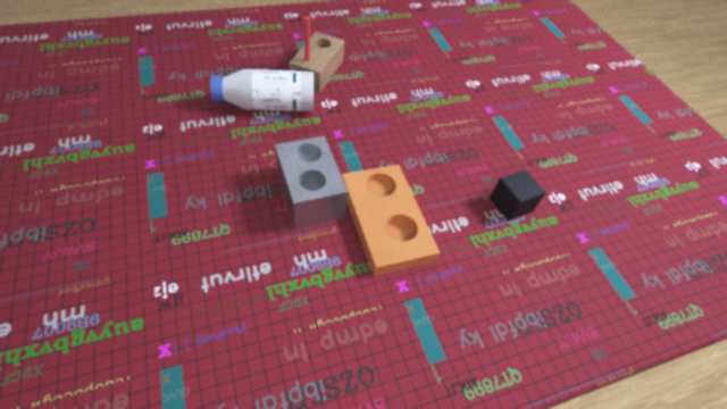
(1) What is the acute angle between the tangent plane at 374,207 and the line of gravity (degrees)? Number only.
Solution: 90
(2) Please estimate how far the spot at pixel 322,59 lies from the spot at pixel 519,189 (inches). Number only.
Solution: 11.7
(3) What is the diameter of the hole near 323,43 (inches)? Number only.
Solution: 0.8
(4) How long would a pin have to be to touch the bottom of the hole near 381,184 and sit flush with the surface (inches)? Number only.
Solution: 0.4
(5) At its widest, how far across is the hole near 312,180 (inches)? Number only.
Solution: 1.0
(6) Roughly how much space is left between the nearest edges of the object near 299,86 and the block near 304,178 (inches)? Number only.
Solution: 3.0
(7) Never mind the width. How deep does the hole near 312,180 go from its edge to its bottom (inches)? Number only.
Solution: 0.7
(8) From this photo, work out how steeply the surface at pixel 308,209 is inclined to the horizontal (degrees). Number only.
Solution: 90
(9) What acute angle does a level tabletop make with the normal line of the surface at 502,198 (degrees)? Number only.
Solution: 0
